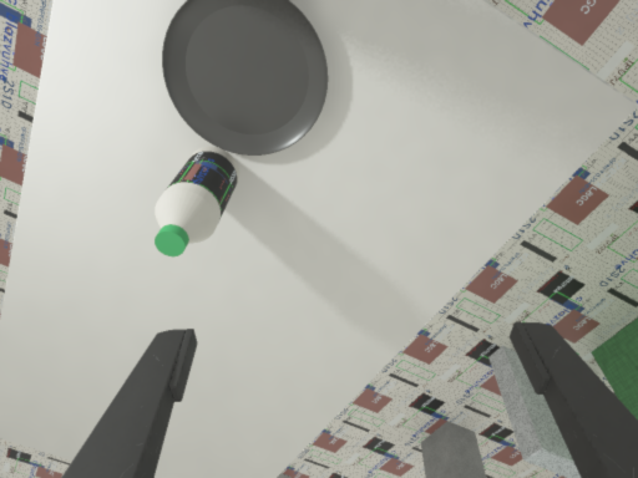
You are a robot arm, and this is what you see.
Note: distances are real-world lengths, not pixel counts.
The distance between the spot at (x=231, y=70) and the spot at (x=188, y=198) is 158 millimetres.
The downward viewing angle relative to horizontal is 56 deg.
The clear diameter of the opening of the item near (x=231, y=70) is 181 millimetres.
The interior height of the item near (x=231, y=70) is 12 millimetres.
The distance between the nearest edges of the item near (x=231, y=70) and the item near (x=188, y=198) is 8 millimetres.
